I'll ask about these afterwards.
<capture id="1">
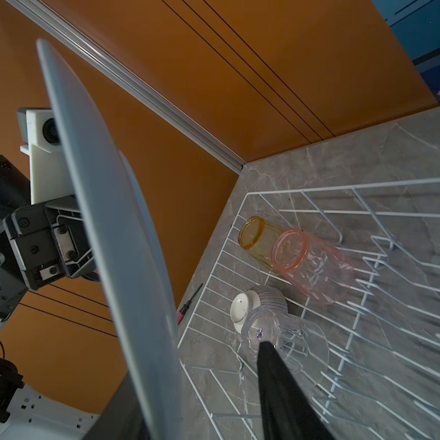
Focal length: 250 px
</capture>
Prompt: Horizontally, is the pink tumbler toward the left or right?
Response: right

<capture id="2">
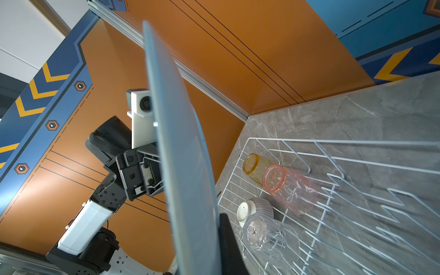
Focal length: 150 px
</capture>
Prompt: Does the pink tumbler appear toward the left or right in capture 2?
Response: right

